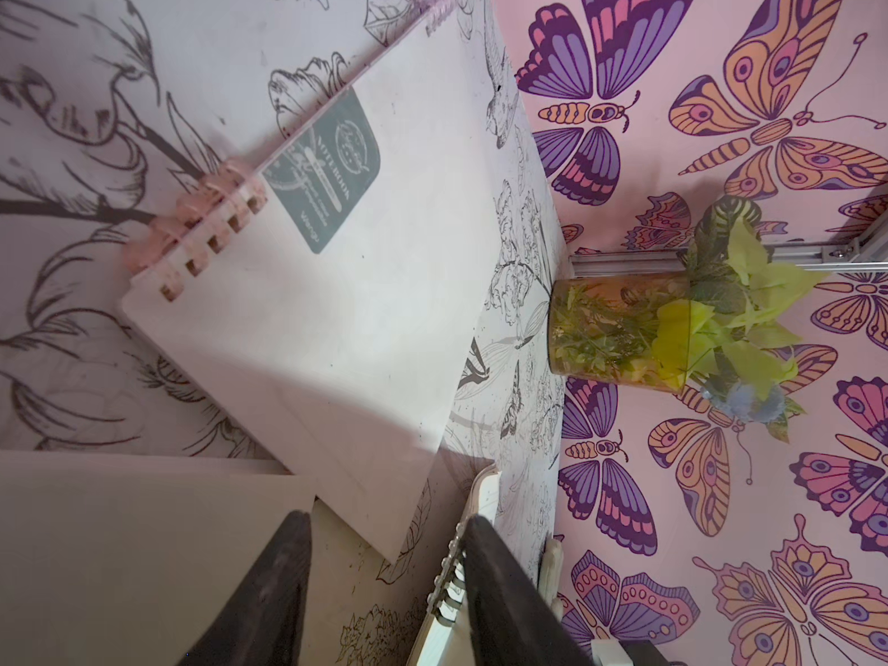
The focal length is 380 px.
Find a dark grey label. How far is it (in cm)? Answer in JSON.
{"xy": [321, 176], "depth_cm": 14.4}
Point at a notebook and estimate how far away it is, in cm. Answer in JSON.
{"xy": [310, 297], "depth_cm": 14.1}
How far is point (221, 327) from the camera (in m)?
0.113
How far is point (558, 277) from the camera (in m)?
0.618
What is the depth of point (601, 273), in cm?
75.8
